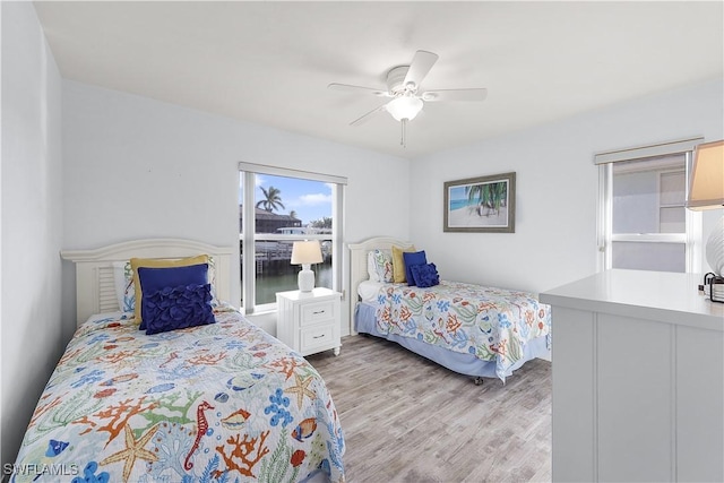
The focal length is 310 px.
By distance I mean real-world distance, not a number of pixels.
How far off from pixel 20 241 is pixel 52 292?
0.85 meters

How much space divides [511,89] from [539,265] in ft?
5.91

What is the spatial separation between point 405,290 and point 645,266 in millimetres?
2108

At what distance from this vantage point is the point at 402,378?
274 cm

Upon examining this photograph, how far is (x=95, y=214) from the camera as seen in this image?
2369 mm

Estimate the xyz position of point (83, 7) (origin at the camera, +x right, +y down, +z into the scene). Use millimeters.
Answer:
(-1375, -1155, 1536)

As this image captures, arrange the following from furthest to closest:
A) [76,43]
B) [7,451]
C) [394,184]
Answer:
1. [394,184]
2. [76,43]
3. [7,451]

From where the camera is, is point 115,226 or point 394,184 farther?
point 394,184

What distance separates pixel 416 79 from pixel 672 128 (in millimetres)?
2230

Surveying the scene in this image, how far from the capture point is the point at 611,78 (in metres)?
2.21

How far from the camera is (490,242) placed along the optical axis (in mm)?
3682

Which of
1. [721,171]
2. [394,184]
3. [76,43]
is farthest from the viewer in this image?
[394,184]

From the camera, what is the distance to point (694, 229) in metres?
2.44

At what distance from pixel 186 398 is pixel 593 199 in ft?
11.3

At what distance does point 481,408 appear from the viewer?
7.46ft

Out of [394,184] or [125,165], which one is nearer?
[125,165]

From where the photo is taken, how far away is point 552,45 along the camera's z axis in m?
1.81

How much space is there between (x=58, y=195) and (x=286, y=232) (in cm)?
184

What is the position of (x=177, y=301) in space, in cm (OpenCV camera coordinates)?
(-115, 37, 194)

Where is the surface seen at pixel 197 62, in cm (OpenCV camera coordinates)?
(-106, -115, 201)

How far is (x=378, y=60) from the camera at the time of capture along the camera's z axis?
1939mm

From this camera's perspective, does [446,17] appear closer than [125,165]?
Yes

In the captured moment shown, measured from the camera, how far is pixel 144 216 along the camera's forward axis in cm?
256
